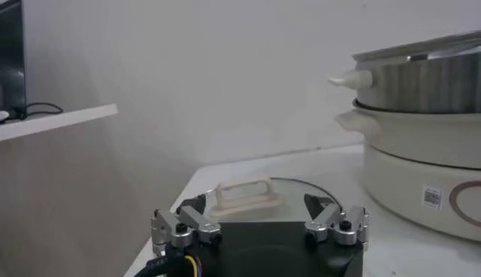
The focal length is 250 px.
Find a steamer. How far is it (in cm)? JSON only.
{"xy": [421, 151], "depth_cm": 27.7}
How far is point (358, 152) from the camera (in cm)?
58.1
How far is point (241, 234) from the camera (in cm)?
17.1
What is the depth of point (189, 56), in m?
0.612
